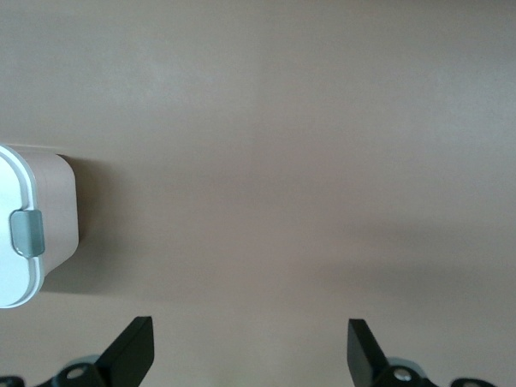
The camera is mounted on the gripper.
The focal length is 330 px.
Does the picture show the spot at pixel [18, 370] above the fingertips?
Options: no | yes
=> no
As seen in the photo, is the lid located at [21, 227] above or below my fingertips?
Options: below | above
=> above
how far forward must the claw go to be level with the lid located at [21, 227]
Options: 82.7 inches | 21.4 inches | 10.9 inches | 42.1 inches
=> 10.9 inches
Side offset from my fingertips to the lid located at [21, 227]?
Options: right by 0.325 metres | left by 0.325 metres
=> left by 0.325 metres
